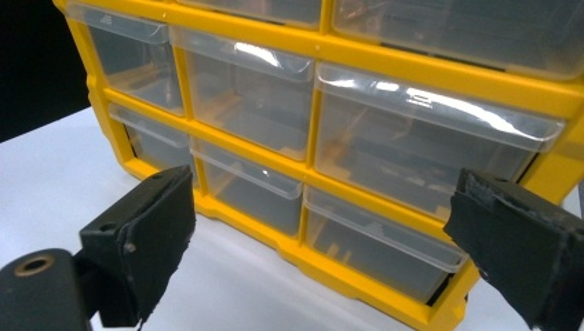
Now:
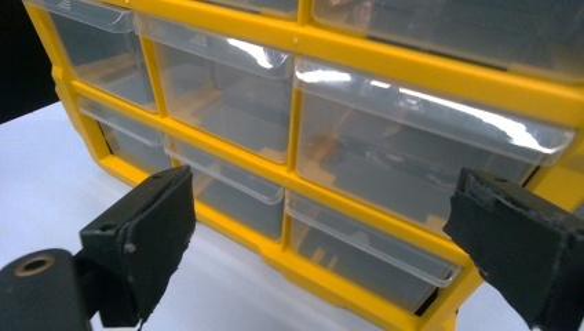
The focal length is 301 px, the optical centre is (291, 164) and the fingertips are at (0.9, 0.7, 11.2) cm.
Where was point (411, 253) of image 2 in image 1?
[423, 241]
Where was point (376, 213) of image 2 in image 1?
[389, 204]
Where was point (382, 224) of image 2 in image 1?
[394, 214]
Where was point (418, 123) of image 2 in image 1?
[427, 118]
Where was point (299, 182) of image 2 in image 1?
[317, 177]
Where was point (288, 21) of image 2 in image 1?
[311, 31]
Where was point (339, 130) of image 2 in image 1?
[353, 131]
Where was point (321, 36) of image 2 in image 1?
[340, 44]
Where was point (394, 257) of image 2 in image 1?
[407, 245]
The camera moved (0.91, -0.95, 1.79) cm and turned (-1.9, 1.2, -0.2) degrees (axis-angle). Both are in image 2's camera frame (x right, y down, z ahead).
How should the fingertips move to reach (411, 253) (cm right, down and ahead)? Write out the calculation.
Same point in image 1: (423, 241)
Lens distortion: small
Without the rotation = (423, 241) rotated by (1.9, -1.2, 0.2) degrees = (414, 230)
Parallax in y = 230 - 253 = -23 px
Pixels from centre = 230 - 164 = 66 px
Depth = (focal length * move down - pixels from centre * move ahead) / parallax = (301 * (-0.95) - 66 * 1.79) / (-23) = (-285.95 - 118.14) / (-23) = -404.09 / (-23) = 17.6 cm
Right of the camera = (x - centre x) * depth / focal length = (411 - 291) * 17.6 / 301 = 7.0 cm
Down from the camera = (y - centre y) * depth / focal length = (253 - 164) * 17.6 / 301 = 5.2 cm
From the fingertips = (right, down, depth) - fingertips = (7.0, 5.2, 17.6) - (0.9, 0.7, 11.2) = (6.1, 4.5, 6.4) cm
Would closing now pinch that exact spot? no
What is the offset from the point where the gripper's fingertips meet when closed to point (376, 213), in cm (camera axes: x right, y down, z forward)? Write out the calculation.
Same point in image 1: (389, 204)
Lens distortion: small
Without the rotation = (389, 204) rotated by (1.9, -1.2, 0.2) degrees = (382, 194)
Parallax in y = 194 - 213 = -19 px
Pixels from centre = 194 - 164 = 30 px
Depth = (focal length * move down - pixels from centre * move ahead) / parallax = (301 * (-0.95) - 30 * 1.79) / (-19) = (-285.95 - 53.7) / (-19) = -339.65 / (-19) = 17.9 cm
Right of the camera = (x - centre x) * depth / focal length = (376 - 291) * 17.9 / 301 = 5.1 cm
Down from the camera = (y - centre y) * depth / focal length = (213 - 164) * 17.9 / 301 = 2.9 cm
From the fingertips = (right, down, depth) - fingertips = (5.1, 2.9, 17.9) - (0.9, 0.7, 11.2) = (4.2, 2.2, 6.7) cm
Would closing now pinch that exact spot? no
